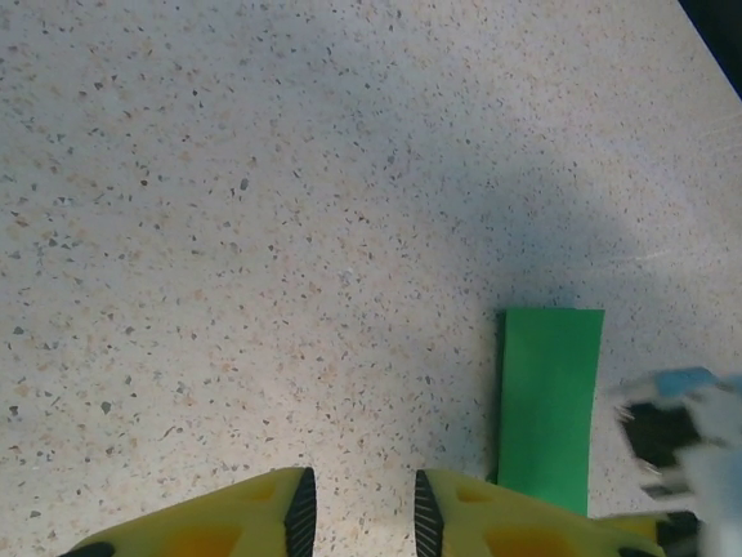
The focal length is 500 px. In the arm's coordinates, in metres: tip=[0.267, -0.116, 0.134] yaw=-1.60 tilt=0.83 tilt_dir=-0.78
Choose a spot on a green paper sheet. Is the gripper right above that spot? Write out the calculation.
Green paper sheet: pixel (551, 344)
Where the gripper would land: (175, 422)
Offset right in the picture ~ 0.228 m
Offset up in the picture ~ 0.034 m
Picture right, in the arm's axes = (cos(yaw), sin(yaw)) = (cos(-1.60), sin(-1.60)) = (-0.029, -1.000)
Picture up, in the arm's axes = (-sin(yaw), cos(yaw)) = (1.000, -0.029)
Move = offset right * picture right + offset up * picture up = 0.228 * (-0.029, -1.000) + 0.034 * (1.000, -0.029) = (0.027, -0.229) m
Target = tip + move = (0.267, -0.116) + (0.027, -0.229) = (0.294, -0.345) m
Distance to move = sqrt(0.027**2 + (-0.229)**2) = 0.231 m
Lined up (within 0.02 m)? 0.231 >= 0.02, so no
